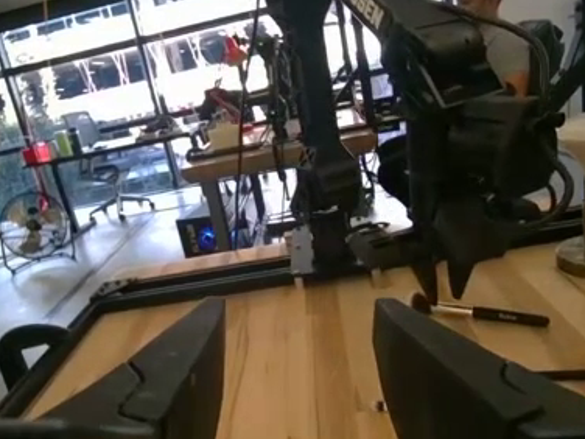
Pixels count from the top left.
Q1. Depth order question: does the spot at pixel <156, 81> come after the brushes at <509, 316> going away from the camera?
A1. yes

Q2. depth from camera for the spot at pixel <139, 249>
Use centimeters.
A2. approximately 377.8 cm

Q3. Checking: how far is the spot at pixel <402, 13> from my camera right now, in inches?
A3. approximately 18.4 in

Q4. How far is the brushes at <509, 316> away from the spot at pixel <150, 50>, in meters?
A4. approximately 4.002 m

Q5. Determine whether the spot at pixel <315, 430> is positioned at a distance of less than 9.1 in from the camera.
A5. no

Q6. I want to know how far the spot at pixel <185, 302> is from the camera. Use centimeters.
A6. approximately 73.3 cm

